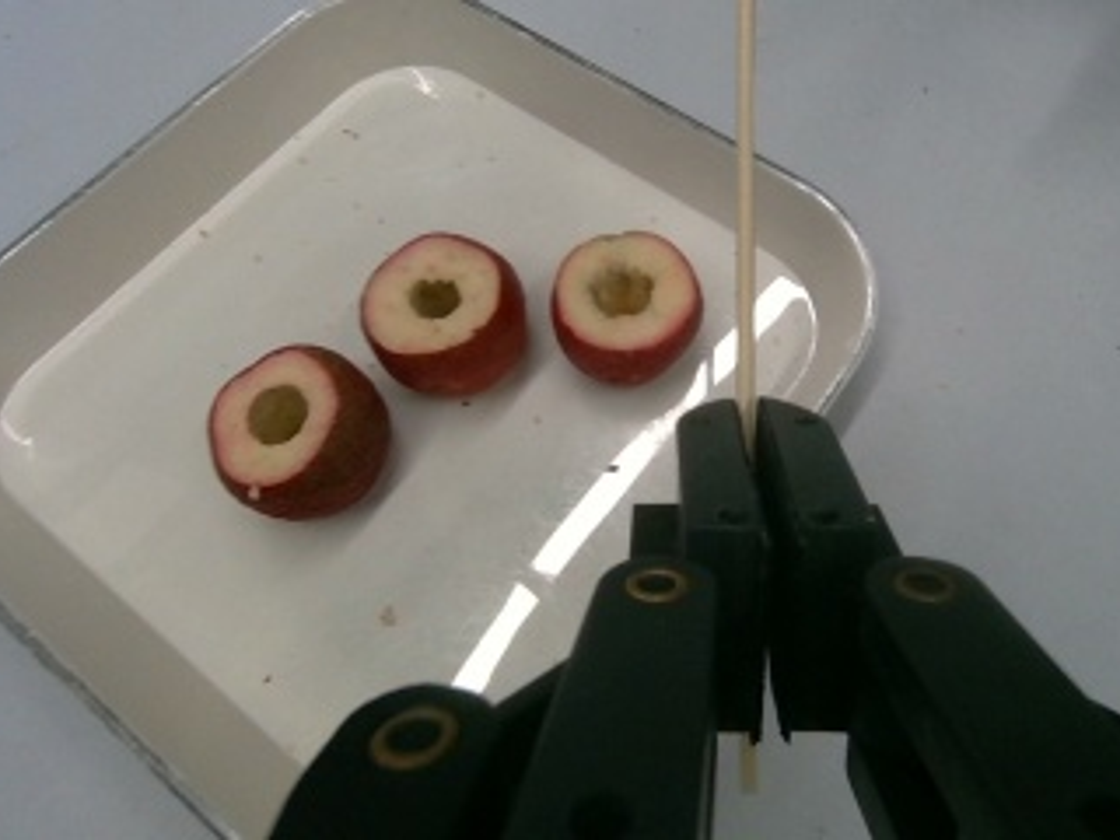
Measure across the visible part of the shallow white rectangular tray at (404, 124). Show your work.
True span ≈ 15.1 cm
Edges: (45, 650), (690, 122)
Span in pixels = √((690 - 45)² + (650 - 122)²) = 834 px
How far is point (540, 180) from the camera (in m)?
0.175
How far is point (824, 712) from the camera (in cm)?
7.6
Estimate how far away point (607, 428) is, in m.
0.152
